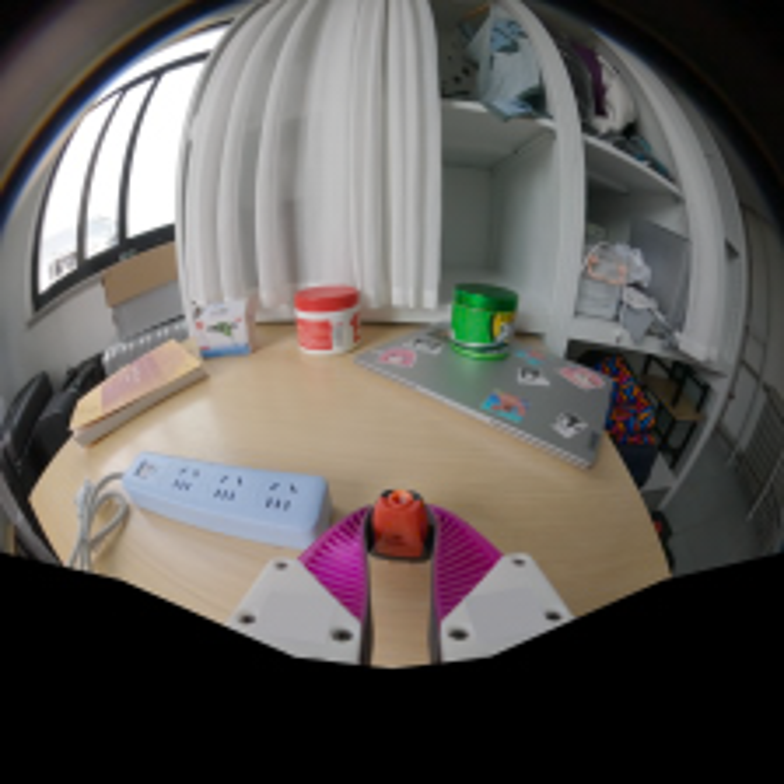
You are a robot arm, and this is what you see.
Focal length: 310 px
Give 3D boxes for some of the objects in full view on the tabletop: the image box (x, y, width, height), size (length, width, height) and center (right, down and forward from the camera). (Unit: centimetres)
- white power strip: [122, 452, 210, 98]; [19.2, 4.5, 3.3]; [-13.6, 8.2, 18.8] cm

